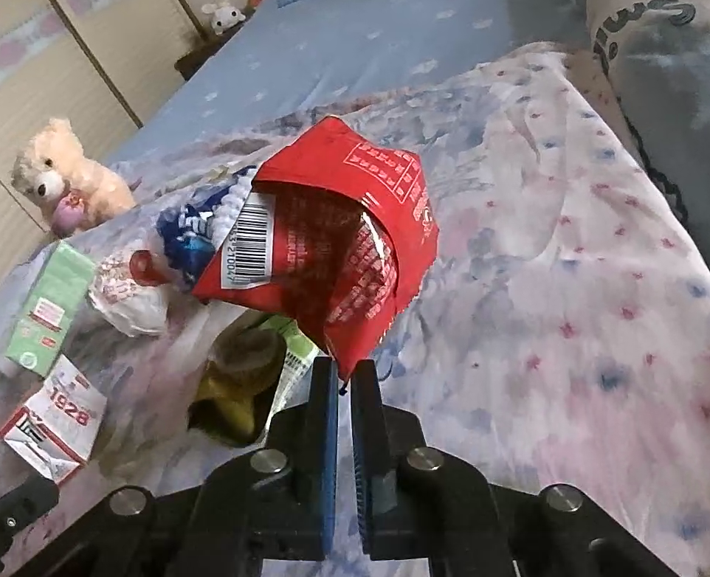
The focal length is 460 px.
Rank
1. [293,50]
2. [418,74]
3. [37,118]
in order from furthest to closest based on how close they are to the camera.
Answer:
1. [37,118]
2. [293,50]
3. [418,74]

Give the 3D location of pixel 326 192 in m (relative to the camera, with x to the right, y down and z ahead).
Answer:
(-0.008, -0.027, 0.126)

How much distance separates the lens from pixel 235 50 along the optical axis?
4.238 feet

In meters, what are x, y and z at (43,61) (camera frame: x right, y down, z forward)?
(-1.272, -0.901, 1.359)

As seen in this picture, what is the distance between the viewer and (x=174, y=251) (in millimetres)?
259

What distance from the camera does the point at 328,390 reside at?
105 millimetres

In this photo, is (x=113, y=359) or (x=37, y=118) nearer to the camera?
(x=113, y=359)

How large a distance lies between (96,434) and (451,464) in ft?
0.858

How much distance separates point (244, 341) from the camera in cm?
18.3

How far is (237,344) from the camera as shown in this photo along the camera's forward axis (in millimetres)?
181

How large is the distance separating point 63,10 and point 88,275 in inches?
78.16

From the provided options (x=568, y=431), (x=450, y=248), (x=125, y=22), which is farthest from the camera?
(x=125, y=22)

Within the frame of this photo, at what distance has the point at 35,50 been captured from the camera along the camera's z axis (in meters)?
1.315

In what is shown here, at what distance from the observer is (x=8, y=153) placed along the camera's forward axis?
1241 mm

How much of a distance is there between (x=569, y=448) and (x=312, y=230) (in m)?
0.114

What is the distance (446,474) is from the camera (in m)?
0.077

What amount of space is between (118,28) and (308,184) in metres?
2.284

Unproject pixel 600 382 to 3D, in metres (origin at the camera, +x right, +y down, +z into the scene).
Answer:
(0.091, 0.036, 0.149)

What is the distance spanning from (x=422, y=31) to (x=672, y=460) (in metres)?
0.799

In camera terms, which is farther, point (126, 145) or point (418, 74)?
point (126, 145)

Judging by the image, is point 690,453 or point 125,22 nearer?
point 690,453

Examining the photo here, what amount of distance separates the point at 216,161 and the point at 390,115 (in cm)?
36.0

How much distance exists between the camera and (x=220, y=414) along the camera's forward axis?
0.170 metres
